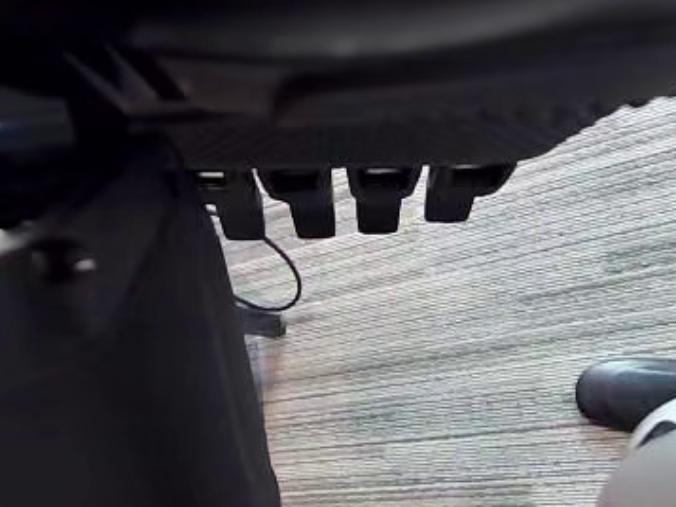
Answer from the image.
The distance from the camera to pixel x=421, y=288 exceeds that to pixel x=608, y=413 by 117 millimetres.
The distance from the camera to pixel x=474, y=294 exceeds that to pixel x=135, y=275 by 565 millimetres.
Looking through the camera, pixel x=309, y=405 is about 668 millimetres away.
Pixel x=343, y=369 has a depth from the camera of 659 millimetres.
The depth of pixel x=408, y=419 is 614 millimetres.
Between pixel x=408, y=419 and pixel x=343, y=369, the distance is 95 millimetres.
